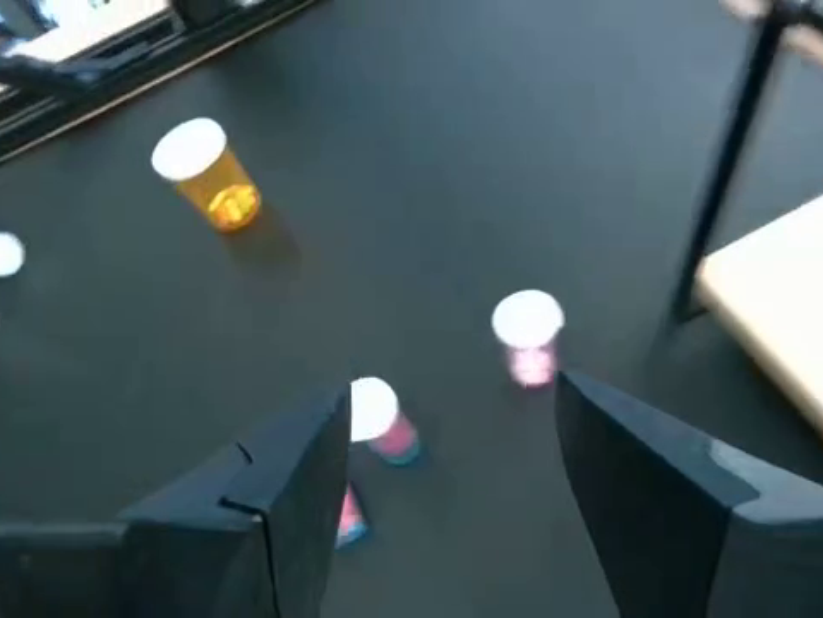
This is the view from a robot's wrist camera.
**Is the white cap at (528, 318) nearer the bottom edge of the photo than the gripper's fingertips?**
no

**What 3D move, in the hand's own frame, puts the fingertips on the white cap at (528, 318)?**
4.0cm to the right, 3.6cm down and 13.5cm forward

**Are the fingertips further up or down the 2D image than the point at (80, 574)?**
up

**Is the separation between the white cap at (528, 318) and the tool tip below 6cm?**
no

